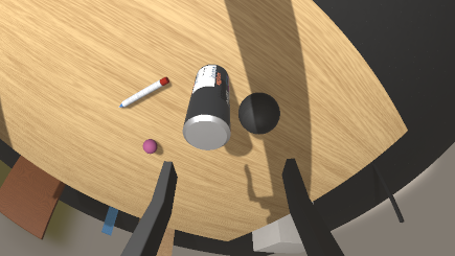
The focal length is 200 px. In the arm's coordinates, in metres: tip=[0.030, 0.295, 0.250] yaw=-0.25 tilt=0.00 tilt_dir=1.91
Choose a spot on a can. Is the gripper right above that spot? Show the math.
Can: at (208, 110)
Spot straight below the gripper: (227, 50)
Error right in the image ≈ -0.021 m
Error up in the image ≈ -0.020 m
Image right, in the arm's axes = (cos(yaw), sin(yaw)) = (cos(-0.25), sin(-0.25)) = (0.969, -0.247)
Image up, in the arm's axes = (-sin(yaw), cos(yaw)) = (0.247, 0.969)
Move = error right × image right + error up × image up = -0.021 × (0.969, -0.247) + (-0.020) × (0.247, 0.969) = (-0.025, -0.014) m
Goal = tip + move = (0.030, 0.295) + (-0.025, -0.014) = (0.005, 0.281) m
Length of the move = √((-0.025)² + (-0.014)²) = 0.029 m
Lined up (within 0.02 m)? 0.029 ≥ 0.02, so no
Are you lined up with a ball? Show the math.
Ball: at (258, 113)
Spot straight below the gripper: (227, 50)
Error right in the image ≈ 0.044 m
Error up in the image ≈ -0.072 m
Image right, in the arm's axes = (cos(yaw), sin(yaw)) = (cos(-0.25), sin(-0.25)) = (0.969, -0.247)
Image up, in the arm's axes = (-sin(yaw), cos(yaw)) = (0.247, 0.969)
Move = error right × image right + error up × image up = 0.044 × (0.969, -0.247) + (-0.072) × (0.247, 0.969) = (0.025, -0.081) m
Goal = tip + move = (0.030, 0.295) + (0.025, -0.081) = (0.055, 0.214) m
Length of the move = √(0.025² + (-0.081)²) = 0.085 m
Lined up (within 0.02 m)? 0.085 ≥ 0.02, so no
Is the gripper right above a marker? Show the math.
Marker: at (145, 91)
Spot straight below the gripper: (227, 50)
Error right in the image ≈ -0.138 m
Error up in the image ≈ -0.060 m
Image right, in the arm's axes = (cos(yaw), sin(yaw)) = (cos(-0.25), sin(-0.25)) = (0.969, -0.247)
Image up, in the arm's axes = (-sin(yaw), cos(yaw)) = (0.247, 0.969)
Move = error right × image right + error up × image up = -0.138 × (0.969, -0.247) + (-0.060) × (0.247, 0.969) = (-0.149, -0.024) m
Goal = tip + move = (0.030, 0.295) + (-0.149, -0.024) = (-0.119, 0.271) m
Length of the move = √((-0.149)² + (-0.024)²) = 0.151 m
Lined up (within 0.02 m)? 0.151 ≥ 0.02, so no
